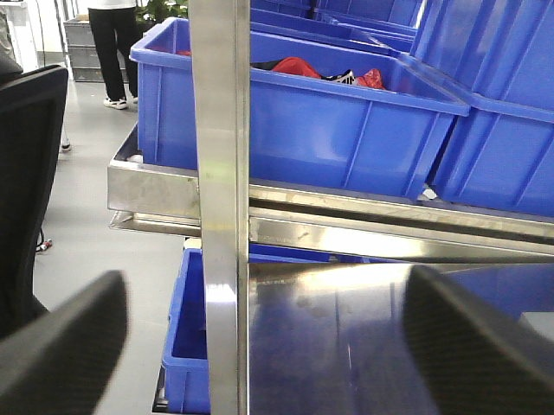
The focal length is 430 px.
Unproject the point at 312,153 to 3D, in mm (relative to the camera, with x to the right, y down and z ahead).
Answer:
(66, -53, 635)

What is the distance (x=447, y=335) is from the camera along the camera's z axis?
9.9cm

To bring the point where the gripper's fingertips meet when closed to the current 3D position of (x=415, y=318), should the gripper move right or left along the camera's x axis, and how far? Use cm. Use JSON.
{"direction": "right", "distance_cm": 3.9}

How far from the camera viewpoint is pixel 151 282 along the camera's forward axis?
1.746m

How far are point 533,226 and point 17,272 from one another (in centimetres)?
79.6

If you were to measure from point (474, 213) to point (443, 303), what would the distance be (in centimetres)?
60.8

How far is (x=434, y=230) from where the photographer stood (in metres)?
0.644

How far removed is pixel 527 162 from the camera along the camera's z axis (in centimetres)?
65.7

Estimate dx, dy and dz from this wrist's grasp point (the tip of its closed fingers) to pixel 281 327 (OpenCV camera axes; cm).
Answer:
(1.5, 12.9, 37.0)

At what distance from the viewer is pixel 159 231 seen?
628 mm

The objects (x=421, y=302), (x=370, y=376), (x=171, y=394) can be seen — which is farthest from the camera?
(x=171, y=394)

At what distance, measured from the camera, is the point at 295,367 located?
44.2 centimetres

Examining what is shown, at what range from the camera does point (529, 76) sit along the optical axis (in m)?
0.594

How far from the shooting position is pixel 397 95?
58.4 cm

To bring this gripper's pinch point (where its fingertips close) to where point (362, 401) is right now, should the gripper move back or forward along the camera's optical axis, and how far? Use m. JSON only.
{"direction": "forward", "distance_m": 0.291}

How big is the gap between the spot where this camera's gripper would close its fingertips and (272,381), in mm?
345

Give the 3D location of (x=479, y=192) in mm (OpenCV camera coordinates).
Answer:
(334, 6, 680)

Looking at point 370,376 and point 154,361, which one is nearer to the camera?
point 370,376

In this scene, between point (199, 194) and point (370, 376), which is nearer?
point (370, 376)

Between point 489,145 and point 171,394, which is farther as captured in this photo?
point 171,394

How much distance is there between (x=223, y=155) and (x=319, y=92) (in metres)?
0.172

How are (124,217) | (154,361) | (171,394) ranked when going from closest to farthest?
(124,217)
(171,394)
(154,361)

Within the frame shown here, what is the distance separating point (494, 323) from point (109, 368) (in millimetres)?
90

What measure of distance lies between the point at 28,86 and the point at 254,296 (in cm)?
38.7

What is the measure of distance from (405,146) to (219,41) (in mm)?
328

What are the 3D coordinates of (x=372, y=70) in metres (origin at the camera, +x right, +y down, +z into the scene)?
(0.214, -0.243, 0.880)

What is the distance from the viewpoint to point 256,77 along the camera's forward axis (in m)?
0.566
